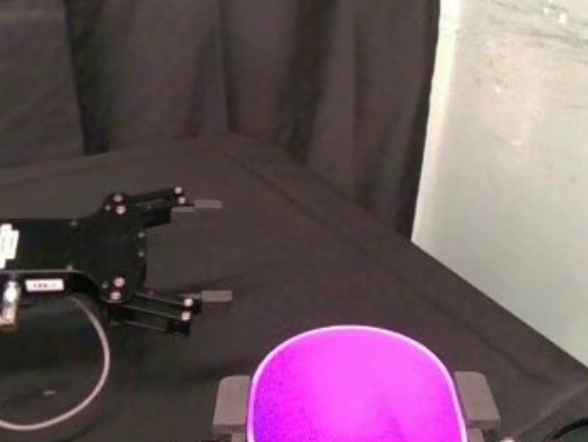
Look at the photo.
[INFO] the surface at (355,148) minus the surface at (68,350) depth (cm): 49
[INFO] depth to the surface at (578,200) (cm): 82
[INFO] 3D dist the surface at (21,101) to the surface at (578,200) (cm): 69
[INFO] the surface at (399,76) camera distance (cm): 94
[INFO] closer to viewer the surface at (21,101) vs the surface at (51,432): surface at (51,432)
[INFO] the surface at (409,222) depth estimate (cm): 108
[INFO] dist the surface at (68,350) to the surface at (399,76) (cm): 62
